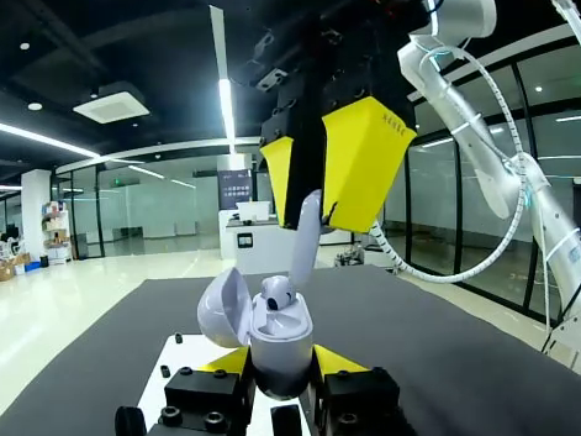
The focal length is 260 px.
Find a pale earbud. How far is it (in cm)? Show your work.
Position in the image: (279, 292)
Edges: (270, 276), (285, 306)
Size in pixels = sqrt((285 - 270)^2 + (306 - 276)^2) = 34 px
True size ≈ 1.3 cm
Depth = focal length * true size / size in pixels = 260 * 1.3 / 34 = 9.9 cm
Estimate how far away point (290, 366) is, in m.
0.095
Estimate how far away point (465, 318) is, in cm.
35.6
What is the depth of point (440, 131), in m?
2.548
